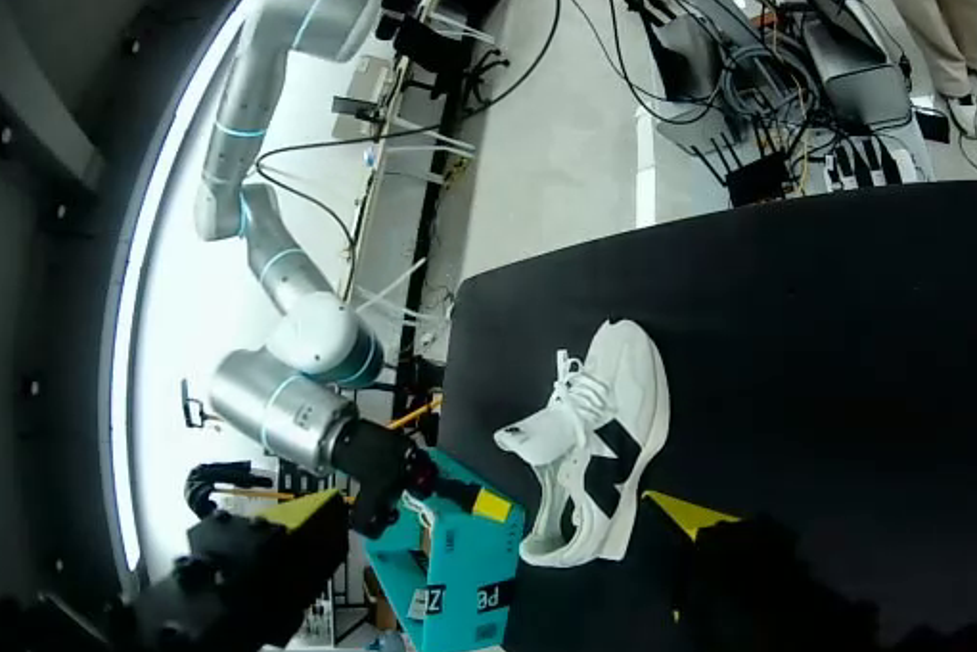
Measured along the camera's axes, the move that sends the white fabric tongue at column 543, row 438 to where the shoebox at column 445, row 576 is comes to 11.5 centimeters left, 25.0 centimeters down and 16.3 centimeters forward.
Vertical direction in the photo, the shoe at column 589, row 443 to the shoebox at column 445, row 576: down.
